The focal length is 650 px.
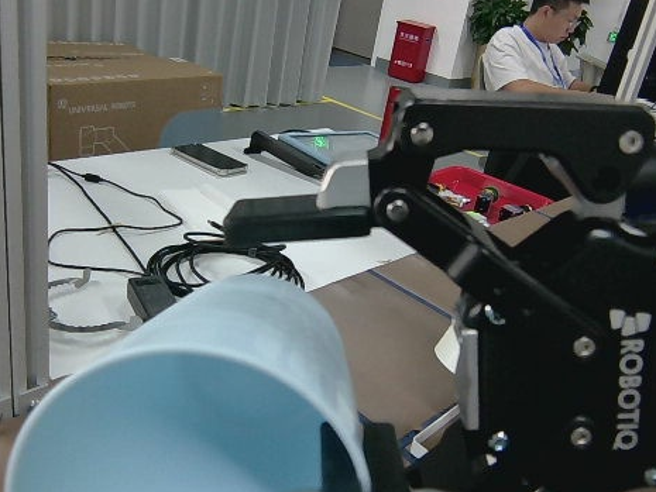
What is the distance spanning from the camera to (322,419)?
20.2cm

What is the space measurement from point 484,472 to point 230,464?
0.233ft

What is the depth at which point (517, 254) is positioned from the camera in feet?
0.602

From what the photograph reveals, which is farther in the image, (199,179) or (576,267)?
(199,179)

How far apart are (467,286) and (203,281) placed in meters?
0.767

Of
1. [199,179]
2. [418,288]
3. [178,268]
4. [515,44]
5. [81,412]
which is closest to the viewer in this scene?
[81,412]

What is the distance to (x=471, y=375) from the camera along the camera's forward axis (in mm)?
175

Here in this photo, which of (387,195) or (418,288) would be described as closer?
(387,195)

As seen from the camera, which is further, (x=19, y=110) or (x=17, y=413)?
(x=17, y=413)

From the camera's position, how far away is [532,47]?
104.21 inches

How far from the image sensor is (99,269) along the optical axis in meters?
0.915

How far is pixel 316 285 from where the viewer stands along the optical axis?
3.223 feet

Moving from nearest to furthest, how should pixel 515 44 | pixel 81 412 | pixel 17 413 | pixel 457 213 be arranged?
pixel 81 412, pixel 457 213, pixel 17 413, pixel 515 44

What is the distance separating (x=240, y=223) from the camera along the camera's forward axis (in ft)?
0.558

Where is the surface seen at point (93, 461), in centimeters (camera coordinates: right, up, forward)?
(-5.7, -5.2, 15.8)

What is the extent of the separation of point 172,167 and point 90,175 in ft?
0.561

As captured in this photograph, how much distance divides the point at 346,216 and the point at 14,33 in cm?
33.8

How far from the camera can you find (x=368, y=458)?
14.1cm

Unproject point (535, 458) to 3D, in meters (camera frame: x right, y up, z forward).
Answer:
(0.056, -0.057, 0.179)

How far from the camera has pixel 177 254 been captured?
964mm

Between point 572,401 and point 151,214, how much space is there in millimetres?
1002

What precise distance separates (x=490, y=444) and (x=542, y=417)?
0.052 feet

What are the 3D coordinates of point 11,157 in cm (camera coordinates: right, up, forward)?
(-21.4, 6.0, 43.8)
